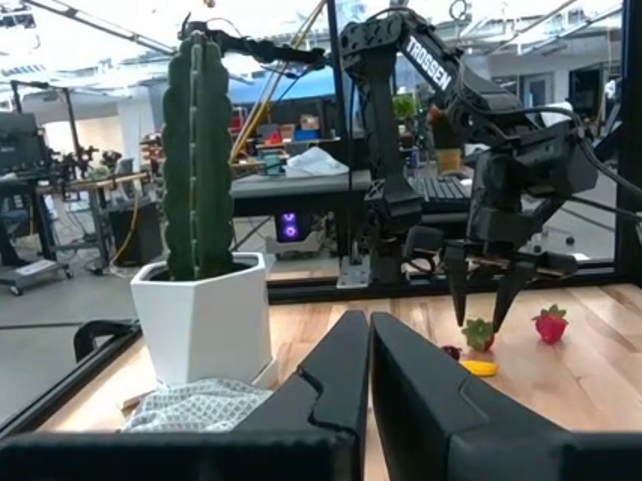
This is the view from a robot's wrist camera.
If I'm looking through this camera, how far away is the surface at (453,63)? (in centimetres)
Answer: about 57.4 cm
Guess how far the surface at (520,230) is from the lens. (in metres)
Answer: about 0.510 m
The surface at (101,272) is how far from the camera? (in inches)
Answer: about 144.3 in
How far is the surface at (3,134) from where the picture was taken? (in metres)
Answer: about 3.453 m
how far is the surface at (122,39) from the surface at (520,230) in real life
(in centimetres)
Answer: about 467.1 cm
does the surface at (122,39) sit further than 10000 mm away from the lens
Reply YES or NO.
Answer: NO
